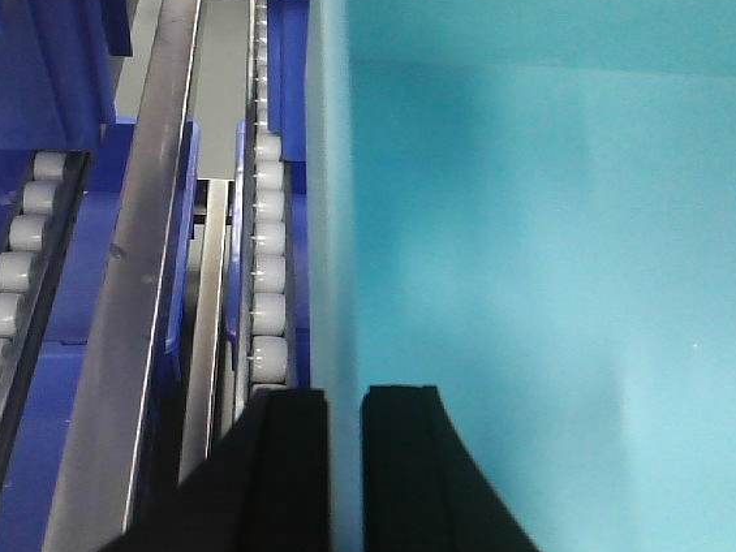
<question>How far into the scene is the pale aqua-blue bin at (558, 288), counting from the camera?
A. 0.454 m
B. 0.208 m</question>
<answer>B</answer>
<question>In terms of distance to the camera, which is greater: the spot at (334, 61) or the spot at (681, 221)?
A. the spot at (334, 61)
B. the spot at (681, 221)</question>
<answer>B</answer>
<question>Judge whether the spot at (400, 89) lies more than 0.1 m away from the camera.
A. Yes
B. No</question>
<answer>A</answer>
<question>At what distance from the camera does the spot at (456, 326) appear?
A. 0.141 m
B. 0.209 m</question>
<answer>B</answer>
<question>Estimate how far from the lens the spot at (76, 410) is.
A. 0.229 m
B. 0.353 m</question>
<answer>B</answer>
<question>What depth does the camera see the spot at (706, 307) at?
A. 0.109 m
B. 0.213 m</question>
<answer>B</answer>
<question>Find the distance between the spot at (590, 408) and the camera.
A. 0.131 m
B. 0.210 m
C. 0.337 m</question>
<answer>B</answer>
